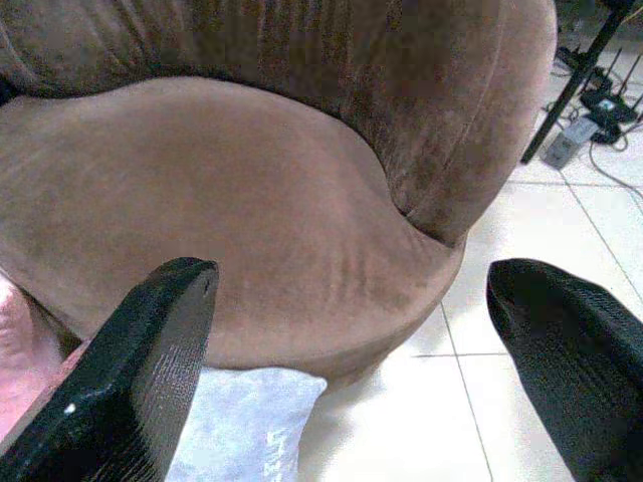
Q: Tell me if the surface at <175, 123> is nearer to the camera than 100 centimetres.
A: Yep
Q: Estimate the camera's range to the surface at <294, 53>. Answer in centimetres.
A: 70.1
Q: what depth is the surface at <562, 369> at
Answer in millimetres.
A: 76
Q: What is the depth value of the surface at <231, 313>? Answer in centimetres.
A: 47.9
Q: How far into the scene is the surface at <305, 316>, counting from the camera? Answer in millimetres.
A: 493
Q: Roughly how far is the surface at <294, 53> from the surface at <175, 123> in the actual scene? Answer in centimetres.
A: 23.8
